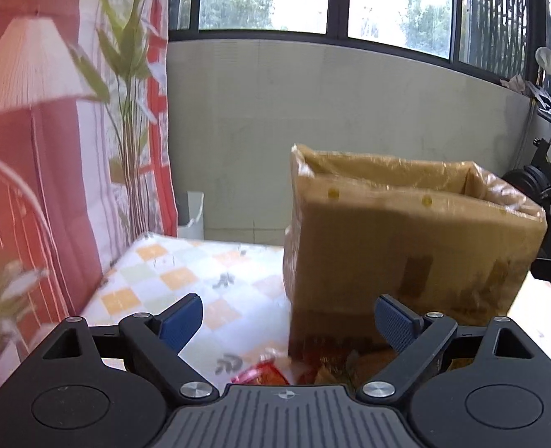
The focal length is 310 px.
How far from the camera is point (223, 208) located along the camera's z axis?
160.3 cm

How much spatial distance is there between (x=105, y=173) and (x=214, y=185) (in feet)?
3.38

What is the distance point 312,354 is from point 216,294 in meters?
0.19

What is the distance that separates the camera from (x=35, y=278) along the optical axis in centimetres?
33.0

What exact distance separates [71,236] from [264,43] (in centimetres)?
122.8

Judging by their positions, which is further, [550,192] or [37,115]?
[550,192]

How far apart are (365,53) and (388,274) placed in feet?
4.54

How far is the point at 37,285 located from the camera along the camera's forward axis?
0.34m

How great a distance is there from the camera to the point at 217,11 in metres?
1.30

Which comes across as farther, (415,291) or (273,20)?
(273,20)

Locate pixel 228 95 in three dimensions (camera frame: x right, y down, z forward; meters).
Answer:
(-0.226, -0.602, 1.357)

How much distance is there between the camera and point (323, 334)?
1.115 feet

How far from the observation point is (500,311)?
31.2 cm

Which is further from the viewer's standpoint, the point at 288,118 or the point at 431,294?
the point at 288,118

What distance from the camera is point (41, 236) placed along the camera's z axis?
346 millimetres

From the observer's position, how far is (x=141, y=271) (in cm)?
51.1

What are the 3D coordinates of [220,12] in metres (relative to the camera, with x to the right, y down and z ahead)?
(-0.293, -1.078, 1.302)
